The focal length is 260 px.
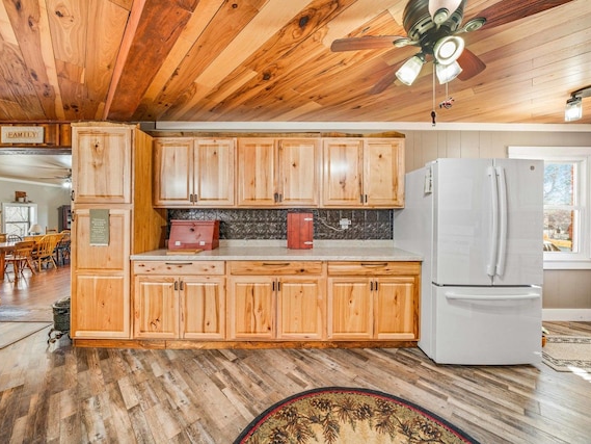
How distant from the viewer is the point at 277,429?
60.9 inches

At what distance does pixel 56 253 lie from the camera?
6.81 meters

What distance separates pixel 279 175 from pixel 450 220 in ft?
5.34

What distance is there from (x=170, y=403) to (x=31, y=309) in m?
3.23

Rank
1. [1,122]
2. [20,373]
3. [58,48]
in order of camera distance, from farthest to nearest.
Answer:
[1,122], [20,373], [58,48]

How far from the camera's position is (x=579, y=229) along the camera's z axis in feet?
10.9

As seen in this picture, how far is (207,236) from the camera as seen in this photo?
2.70 m

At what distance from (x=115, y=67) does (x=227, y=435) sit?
8.65ft

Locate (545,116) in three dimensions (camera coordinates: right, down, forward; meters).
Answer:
(2.78, -1.17, 2.99)

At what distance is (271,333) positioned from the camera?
7.90ft

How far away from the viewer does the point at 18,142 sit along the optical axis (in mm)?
2834

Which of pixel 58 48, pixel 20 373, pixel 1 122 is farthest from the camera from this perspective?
pixel 1 122

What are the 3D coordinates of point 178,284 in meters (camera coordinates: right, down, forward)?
(-1.10, 0.58, 2.36)

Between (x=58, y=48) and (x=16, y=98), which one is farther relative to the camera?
(x=16, y=98)

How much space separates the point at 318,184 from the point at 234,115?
4.01 ft

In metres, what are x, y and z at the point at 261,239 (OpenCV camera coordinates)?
(-0.41, 0.21, 3.00)

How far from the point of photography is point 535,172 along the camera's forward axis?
220 centimetres

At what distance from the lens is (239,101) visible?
2515 millimetres

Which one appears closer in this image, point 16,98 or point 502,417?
point 502,417

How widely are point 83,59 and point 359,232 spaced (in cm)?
289

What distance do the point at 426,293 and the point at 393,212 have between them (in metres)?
1.03

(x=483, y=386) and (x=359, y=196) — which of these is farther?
(x=359, y=196)

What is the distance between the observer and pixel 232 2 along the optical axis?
4.50ft
